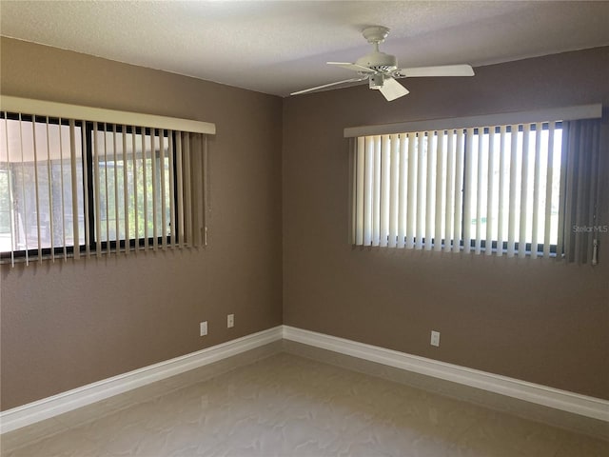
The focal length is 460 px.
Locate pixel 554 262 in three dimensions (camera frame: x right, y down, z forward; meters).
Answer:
(1.63, 0.22, 3.00)

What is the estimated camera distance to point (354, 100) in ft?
12.6

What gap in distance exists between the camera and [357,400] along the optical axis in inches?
131

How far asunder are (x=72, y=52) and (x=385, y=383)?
321cm

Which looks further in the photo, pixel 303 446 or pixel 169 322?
pixel 169 322

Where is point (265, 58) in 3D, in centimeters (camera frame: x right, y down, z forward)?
(-26, -113, 305)

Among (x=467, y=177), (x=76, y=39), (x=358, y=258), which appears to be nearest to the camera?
(x=76, y=39)

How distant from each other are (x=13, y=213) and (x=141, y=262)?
900mm

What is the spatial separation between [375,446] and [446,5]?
2.41 m

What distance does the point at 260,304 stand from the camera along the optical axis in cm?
427

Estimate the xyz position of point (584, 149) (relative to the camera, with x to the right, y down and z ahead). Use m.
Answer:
(1.72, -0.49, 2.83)

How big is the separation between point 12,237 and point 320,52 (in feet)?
7.10

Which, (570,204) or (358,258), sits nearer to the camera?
(570,204)

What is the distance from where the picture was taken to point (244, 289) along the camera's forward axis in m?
4.12

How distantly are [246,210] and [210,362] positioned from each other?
132 cm

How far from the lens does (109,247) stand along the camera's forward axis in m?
3.14

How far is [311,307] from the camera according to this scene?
169 inches

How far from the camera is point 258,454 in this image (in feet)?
8.61

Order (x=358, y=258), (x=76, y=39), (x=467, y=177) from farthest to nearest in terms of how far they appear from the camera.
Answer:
(x=358, y=258), (x=467, y=177), (x=76, y=39)

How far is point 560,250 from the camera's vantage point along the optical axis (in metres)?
2.94

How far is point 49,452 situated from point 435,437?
7.39 ft

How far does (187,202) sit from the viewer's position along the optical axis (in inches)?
141
